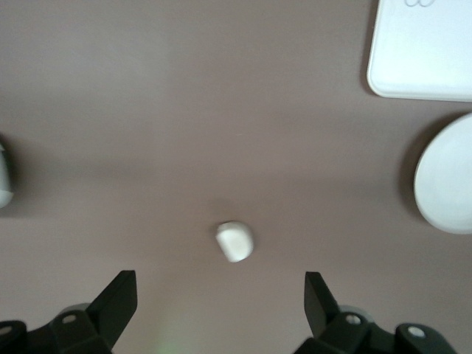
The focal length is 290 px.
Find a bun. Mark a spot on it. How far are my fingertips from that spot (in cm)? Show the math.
Where the fingertips would meet: pixel (220, 288), depth ≈ 16.4 cm
Bun: pixel (234, 241), depth ≈ 47.5 cm
Ahead = object depth − fingertip depth = 47.5 − 16.4 = 31.1 cm
Right of the fingertips ≈ 0.5 cm
Down from the fingertips ≈ 4.0 cm
Distance = √(ahead² + right² + down²) = √(31.1² + 0.5² + 4.0²) = 31.4 cm
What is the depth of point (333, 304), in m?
0.116
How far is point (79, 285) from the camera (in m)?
0.539
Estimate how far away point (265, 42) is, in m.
0.413
